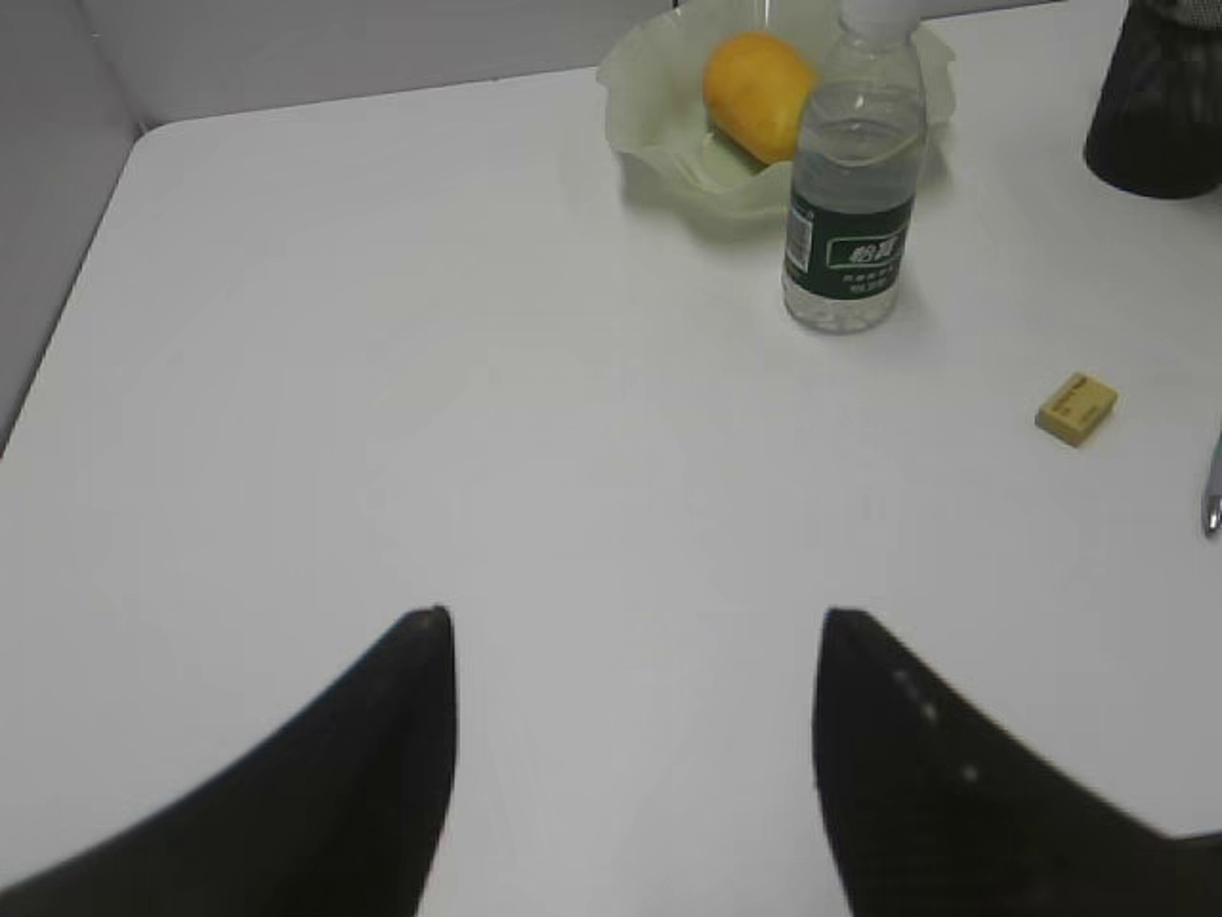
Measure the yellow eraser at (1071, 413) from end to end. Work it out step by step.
Physical size ≈ 3.3 cm
Endpoints: (1053, 434), (1099, 382)
Size in the image = √((1099 − 1053)² + (434 − 382)²) = 69 px
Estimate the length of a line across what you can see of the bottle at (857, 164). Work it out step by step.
Physical size ≈ 5.4 cm
Endpoints: (797, 152), (917, 176)
Size in the image = √((917 − 797)² + (176 − 152)²) = 122 px
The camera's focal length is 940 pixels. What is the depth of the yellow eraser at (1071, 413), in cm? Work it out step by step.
Depth = focal length × physical size / size in the image = 940 × 3.3 / 69 = 45.0 cm
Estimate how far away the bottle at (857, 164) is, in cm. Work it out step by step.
Depth = focal length × physical size / size in the image = 940 × 5.4 / 122 = 41.6 cm
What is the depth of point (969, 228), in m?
0.533
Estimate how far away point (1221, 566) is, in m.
0.383
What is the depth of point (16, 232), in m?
0.511
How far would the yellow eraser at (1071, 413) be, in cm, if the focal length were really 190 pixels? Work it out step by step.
Depth = focal length × physical size / size in the image = 190 × 3.3 / 69 = 9.1 cm
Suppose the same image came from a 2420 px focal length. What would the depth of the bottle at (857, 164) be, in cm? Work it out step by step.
Depth = focal length × physical size / size in the image = 2420 × 5.4 / 122 = 107.1 cm
